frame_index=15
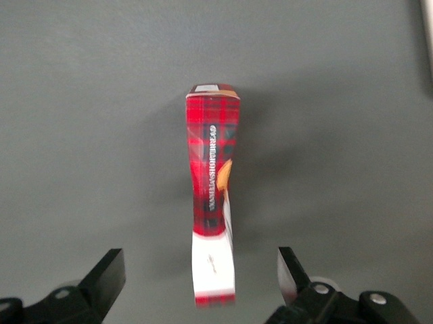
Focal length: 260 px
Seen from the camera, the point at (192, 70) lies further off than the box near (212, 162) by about 8.3 cm.
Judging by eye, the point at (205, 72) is 28.6 cm from the camera.
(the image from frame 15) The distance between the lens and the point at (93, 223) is 33.7 cm.
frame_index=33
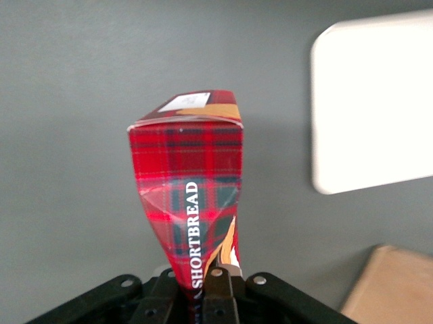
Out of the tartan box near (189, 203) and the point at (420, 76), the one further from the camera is the point at (420, 76).
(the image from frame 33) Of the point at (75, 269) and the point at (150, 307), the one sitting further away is the point at (75, 269).
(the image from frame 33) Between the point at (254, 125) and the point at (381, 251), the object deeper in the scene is the point at (381, 251).
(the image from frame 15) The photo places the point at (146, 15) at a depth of 26.5 cm.
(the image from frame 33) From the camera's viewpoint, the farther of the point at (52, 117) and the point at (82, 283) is the point at (82, 283).
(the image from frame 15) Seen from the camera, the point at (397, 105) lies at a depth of 31.2 cm.
